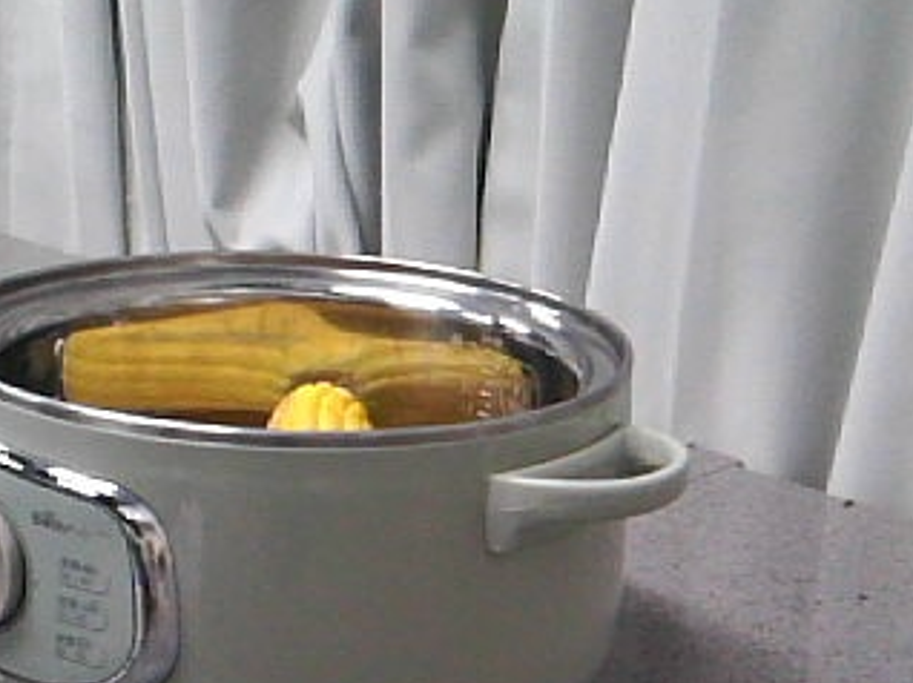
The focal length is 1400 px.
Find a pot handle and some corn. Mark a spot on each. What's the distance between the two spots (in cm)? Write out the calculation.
Pot handle: at (633, 483), depth ≈ 40.1 cm
Corn: at (320, 403), depth ≈ 54.4 cm
Gap in the image plane ≈ 10.7 cm
Depth gap = 54.4 - 40.1 = 14.3 cm
Straight-line distance = √(gap in the image plane² + depth gap²) = √(10.7² + 14.3²) = 17.9 cm
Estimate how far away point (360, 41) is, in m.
0.918
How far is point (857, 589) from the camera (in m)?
0.637
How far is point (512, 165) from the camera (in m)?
0.875
